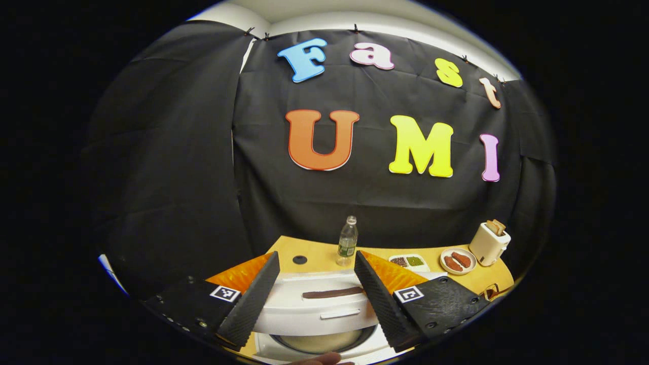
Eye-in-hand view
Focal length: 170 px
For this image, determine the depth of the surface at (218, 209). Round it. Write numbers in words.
Sixty-five centimetres.
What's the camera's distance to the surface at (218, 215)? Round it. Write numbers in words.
Sixty-five centimetres.
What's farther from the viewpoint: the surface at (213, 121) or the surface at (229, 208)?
The surface at (229, 208).
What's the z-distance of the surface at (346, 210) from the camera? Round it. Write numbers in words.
Seventy-five centimetres.
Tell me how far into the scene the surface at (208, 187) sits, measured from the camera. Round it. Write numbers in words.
Sixty centimetres.
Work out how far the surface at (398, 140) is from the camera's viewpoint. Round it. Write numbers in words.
Sixty-seven centimetres.
